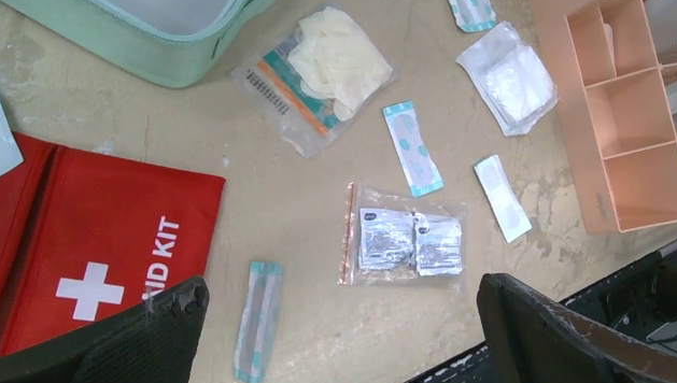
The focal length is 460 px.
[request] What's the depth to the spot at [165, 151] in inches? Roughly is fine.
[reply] Approximately 14 inches
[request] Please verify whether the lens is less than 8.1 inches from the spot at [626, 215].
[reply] No
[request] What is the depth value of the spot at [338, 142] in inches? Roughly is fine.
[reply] Approximately 16 inches
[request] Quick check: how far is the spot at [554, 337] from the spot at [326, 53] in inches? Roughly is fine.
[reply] Approximately 14 inches
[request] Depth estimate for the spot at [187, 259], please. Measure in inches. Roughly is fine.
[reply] Approximately 13 inches
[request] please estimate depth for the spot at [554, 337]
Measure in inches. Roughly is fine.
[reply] Approximately 4 inches
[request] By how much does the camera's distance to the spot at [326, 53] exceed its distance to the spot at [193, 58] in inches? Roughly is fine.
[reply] Approximately 3 inches
